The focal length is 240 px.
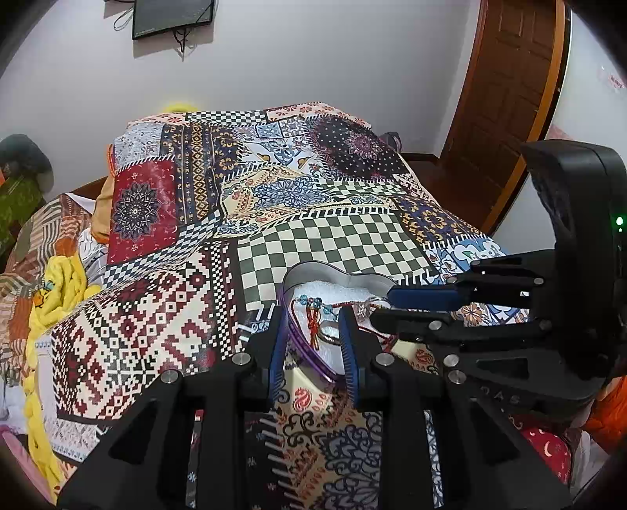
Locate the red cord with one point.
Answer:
(314, 324)

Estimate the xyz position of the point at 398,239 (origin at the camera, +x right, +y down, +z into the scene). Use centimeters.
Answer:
(10.3, -1.6, 28.2)

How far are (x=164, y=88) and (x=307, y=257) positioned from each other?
4.135 feet

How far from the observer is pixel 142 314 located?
0.16 metres

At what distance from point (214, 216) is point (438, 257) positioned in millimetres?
357

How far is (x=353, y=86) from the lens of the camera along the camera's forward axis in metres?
1.24

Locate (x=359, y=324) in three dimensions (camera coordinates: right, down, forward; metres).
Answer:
(0.033, 0.052, 0.167)

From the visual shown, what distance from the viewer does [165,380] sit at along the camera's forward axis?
0.201ft

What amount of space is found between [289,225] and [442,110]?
6.890 feet

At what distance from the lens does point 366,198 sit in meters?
0.32

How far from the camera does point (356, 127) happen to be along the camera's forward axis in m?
0.64

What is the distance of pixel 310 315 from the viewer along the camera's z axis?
168 mm

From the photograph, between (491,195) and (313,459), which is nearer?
(313,459)

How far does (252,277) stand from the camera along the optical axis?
208 mm

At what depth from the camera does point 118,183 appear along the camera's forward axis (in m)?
0.36

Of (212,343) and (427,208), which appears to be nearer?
(212,343)

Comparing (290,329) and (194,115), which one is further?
(194,115)

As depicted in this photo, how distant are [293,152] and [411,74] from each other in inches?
57.67

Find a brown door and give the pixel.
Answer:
(506, 98)
